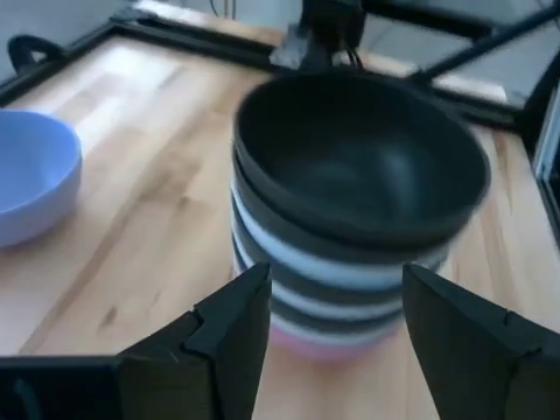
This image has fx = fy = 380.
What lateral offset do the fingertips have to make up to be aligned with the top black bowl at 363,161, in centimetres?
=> 3.4 to the right
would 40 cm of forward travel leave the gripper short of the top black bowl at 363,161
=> nope
